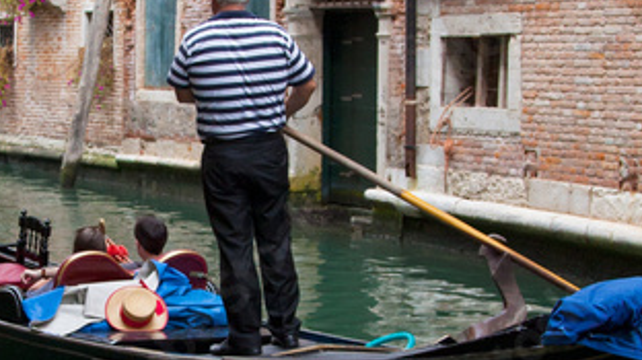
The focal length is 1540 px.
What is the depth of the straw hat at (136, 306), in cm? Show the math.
Endpoints: (104, 312), (167, 312)
True size ≈ 18.8 cm
Apparent size = 167 − 104 = 63 px
Depth = focal length × true size / apparent size = 1540 × 18.8 / 63 = 459.6 cm
